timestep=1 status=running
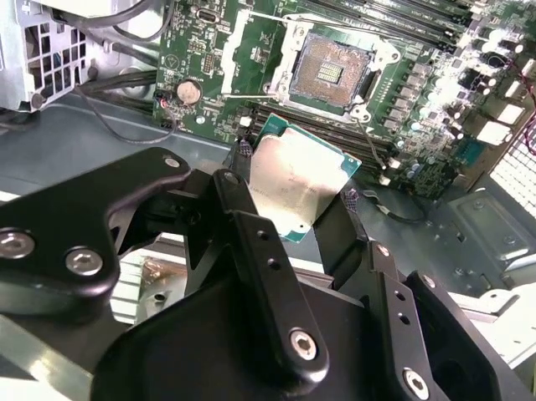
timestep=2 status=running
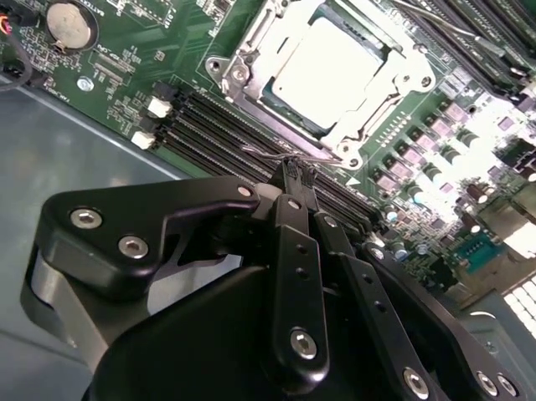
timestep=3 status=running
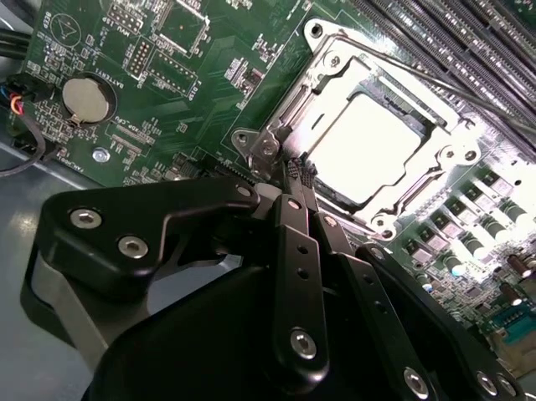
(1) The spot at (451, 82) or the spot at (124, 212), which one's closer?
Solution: I'd say the spot at (124, 212).
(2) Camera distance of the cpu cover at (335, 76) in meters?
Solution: The cpu cover at (335, 76) sits about 0.136 meters away.
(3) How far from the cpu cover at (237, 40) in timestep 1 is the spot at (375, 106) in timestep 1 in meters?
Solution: The distance is about 0.134 meters.
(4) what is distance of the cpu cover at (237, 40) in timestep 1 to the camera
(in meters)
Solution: Somewhere near 0.269 meters.
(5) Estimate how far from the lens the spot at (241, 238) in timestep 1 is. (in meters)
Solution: Roughly 0.085 meters from the viewpoint.
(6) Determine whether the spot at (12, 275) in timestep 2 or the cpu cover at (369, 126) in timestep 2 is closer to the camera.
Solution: The nearer one is the cpu cover at (369, 126) in timestep 2.
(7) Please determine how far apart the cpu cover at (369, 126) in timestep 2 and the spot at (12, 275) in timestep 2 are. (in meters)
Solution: They're about 0.266 meters apart.
